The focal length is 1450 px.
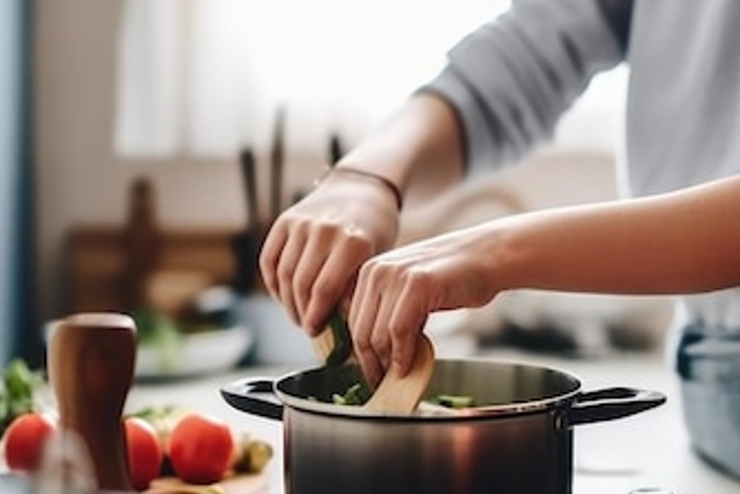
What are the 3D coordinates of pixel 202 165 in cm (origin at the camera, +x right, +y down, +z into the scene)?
(-30, -15, 265)

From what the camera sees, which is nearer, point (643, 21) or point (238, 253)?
point (643, 21)

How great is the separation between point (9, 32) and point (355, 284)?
1339 mm

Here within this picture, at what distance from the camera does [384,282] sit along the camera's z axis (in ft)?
3.13

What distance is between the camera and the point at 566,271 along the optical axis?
1012mm

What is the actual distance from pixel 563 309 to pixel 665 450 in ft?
3.18

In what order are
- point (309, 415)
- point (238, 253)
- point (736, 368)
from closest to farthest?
point (309, 415), point (736, 368), point (238, 253)

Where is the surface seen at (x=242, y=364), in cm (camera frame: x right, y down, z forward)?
(-20, 19, 234)

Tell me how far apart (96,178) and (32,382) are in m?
1.10

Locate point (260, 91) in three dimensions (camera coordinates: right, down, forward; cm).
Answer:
(-19, -28, 260)

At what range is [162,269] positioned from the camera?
8.44ft

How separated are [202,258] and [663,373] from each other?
0.85 meters

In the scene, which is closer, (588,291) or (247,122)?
(588,291)

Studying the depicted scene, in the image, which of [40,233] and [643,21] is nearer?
[643,21]

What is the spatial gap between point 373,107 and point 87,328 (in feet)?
5.47

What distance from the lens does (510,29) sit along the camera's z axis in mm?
1482

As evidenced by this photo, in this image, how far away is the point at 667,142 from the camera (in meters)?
1.38

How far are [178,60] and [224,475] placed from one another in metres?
1.49

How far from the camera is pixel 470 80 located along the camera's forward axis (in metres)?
1.45

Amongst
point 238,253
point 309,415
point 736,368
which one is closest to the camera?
point 309,415

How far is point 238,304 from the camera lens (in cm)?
237

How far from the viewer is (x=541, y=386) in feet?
3.51

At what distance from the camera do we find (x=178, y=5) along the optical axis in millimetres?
2598
